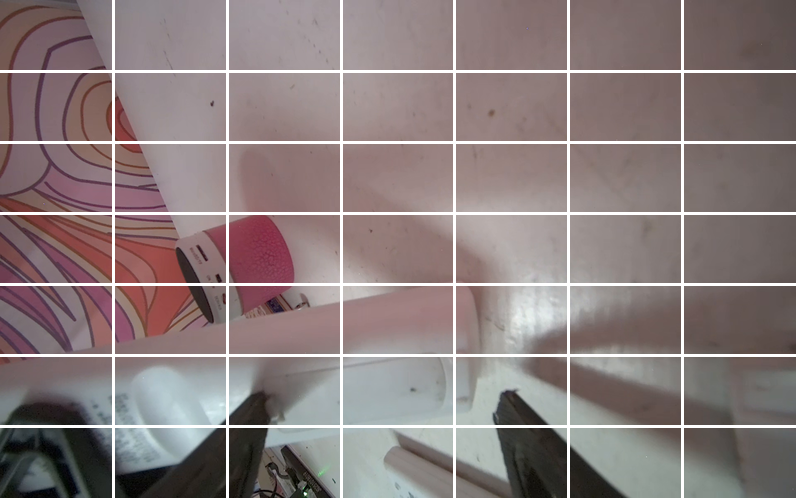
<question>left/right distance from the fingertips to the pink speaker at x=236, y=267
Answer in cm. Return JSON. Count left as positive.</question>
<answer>{"left_cm": 9.1}</answer>
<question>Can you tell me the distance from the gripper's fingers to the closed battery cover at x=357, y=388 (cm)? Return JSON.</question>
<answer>{"result_cm": 1.0}</answer>
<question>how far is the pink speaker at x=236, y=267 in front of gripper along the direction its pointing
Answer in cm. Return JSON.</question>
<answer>{"result_cm": 9.4}</answer>
